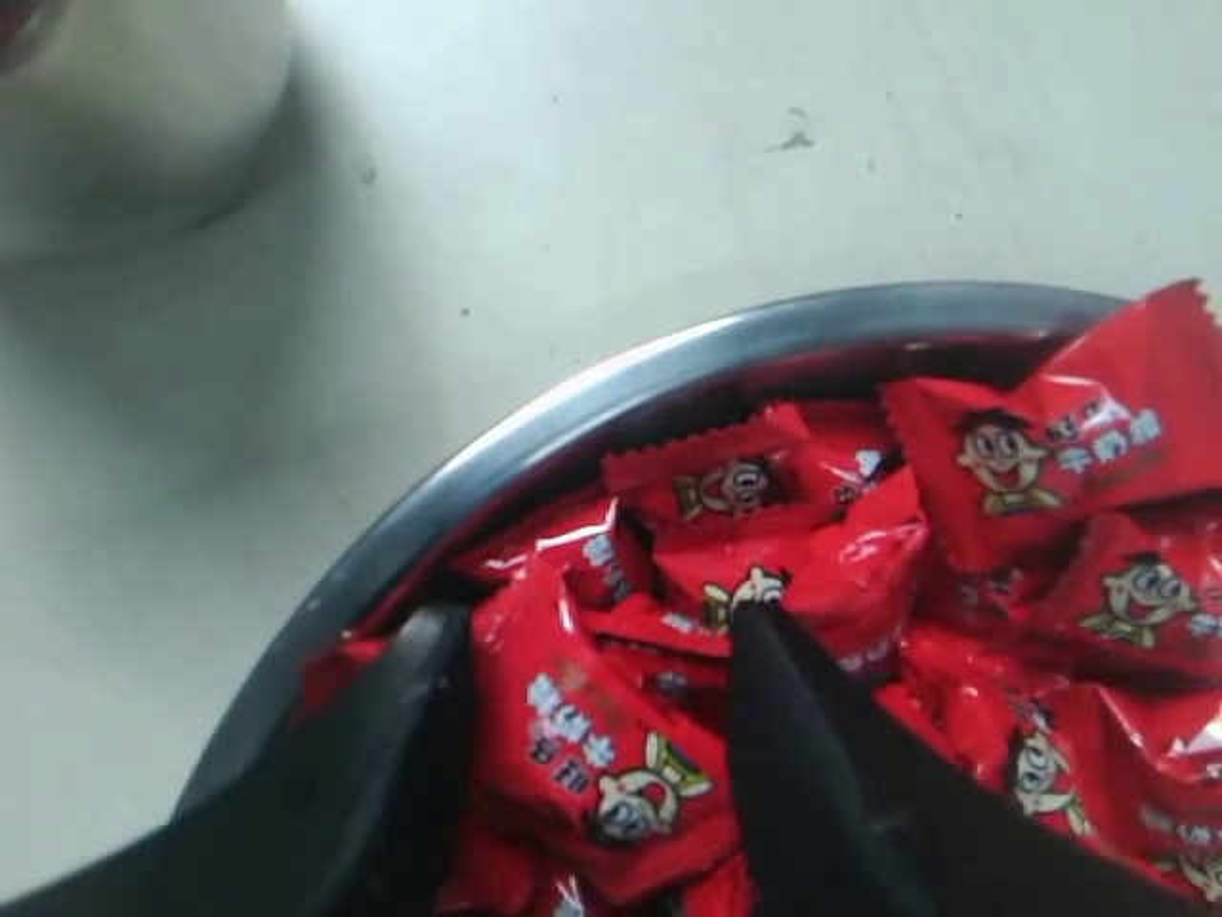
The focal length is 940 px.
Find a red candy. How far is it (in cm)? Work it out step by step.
Pixel: (617, 782)
Endpoints: (516, 815), (640, 696)
Span in pixels = √((640 − 516)² + (815 − 696)²) = 172 px
Physical span ≈ 2.2 cm
Depth = focal length × physical span ÷ span in pixels = 940 × 2.2 ÷ 172 = 12.0 cm
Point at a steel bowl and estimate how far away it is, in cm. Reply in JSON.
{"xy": [825, 344], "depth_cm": 13.6}
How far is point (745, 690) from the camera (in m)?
0.107
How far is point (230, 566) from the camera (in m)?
0.163
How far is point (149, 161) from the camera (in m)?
0.129
